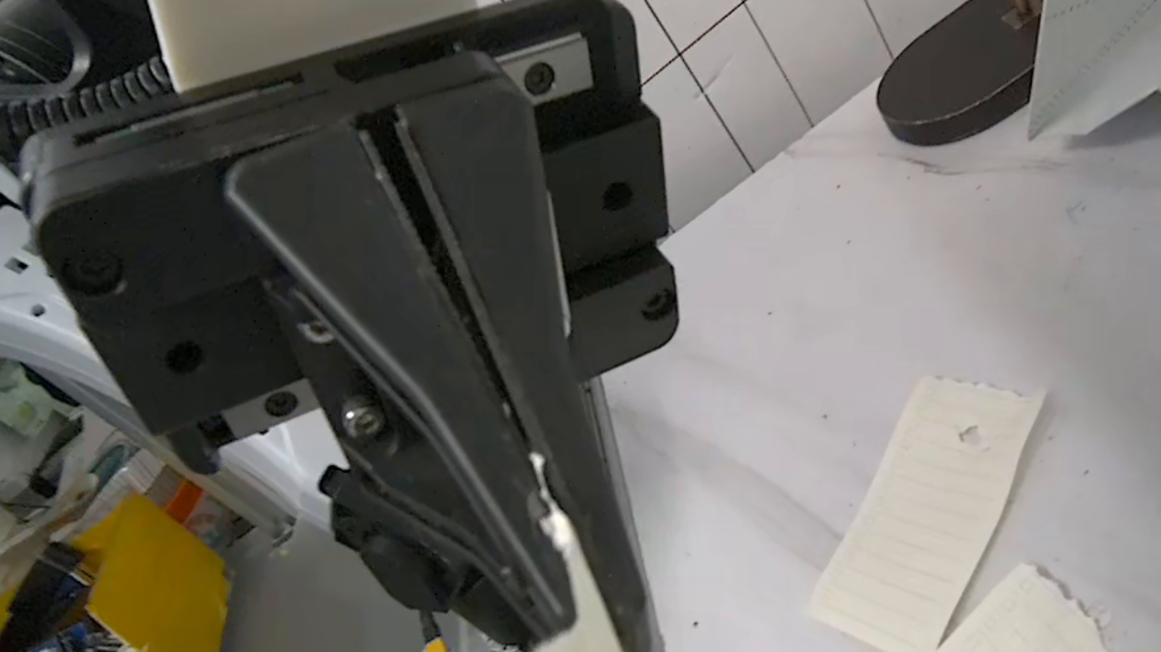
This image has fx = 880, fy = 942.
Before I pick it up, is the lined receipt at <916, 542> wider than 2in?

yes

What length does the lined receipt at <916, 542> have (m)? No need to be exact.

0.13

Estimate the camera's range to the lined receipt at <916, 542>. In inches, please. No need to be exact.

16

